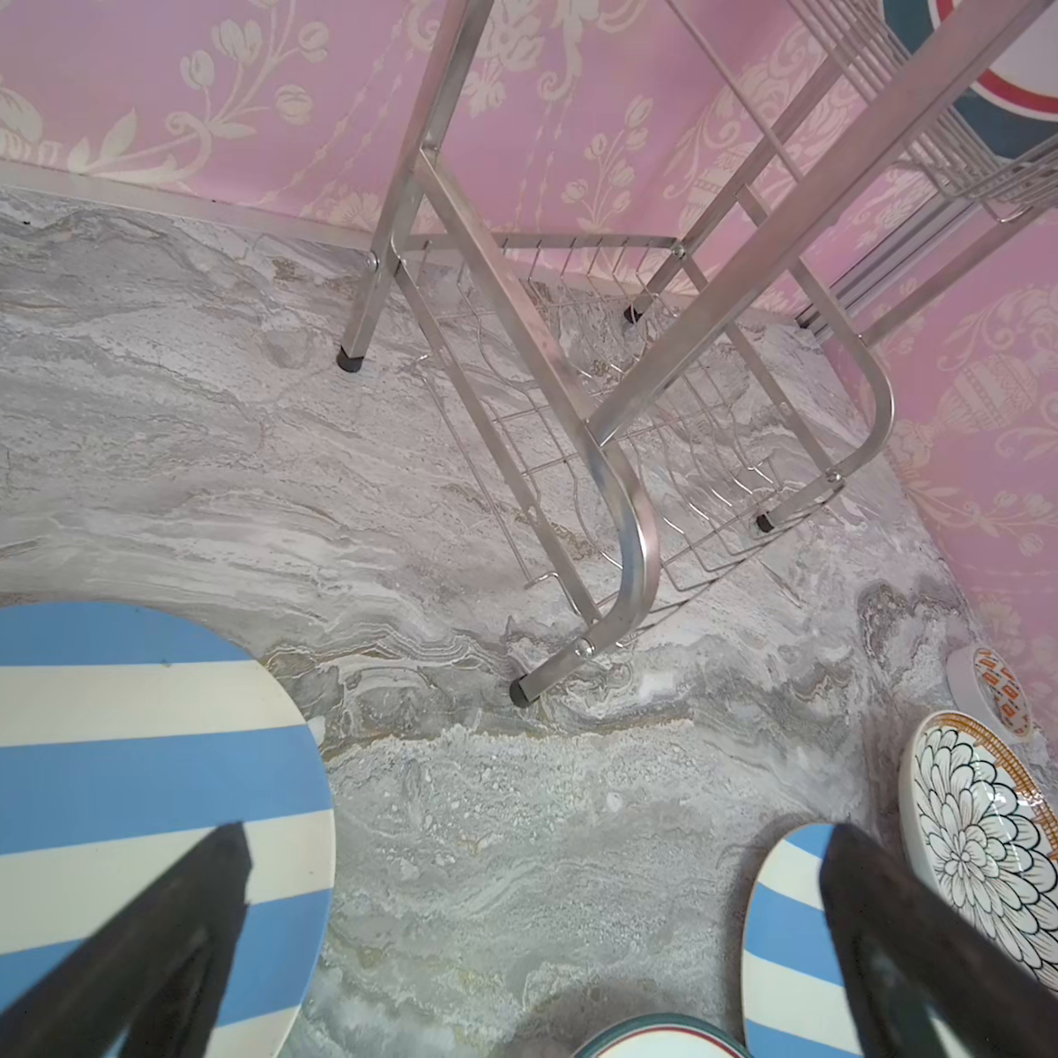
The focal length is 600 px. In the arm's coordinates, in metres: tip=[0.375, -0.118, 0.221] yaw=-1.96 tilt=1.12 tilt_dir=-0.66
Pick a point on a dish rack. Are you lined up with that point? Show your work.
Dish rack: pixel (660, 460)
Spot straight below the gripper: (287, 909)
Gap right in the picture ≈ 0.244 m
Gap up in the picture ≈ 0.311 m
Picture right, in the arm's axes = (cos(yaw), sin(yaw)) = (cos(-1.96), sin(-1.96)) = (-0.379, -0.925)
Picture up, in the arm's axes = (-sin(yaw), cos(yaw)) = (0.925, -0.379)
Move = gap right × picture right + gap up × picture up = 0.244 × (-0.379, -0.925) + 0.311 × (0.925, -0.379) = (0.195, -0.344) m
Target = tip + move = (0.375, -0.118) + (0.195, -0.344) = (0.570, -0.462) m
Distance to move = √(0.195² + (-0.344)²) = 0.395 m
Lined up (within 0.02 m)? 0.395 ≥ 0.02, so no
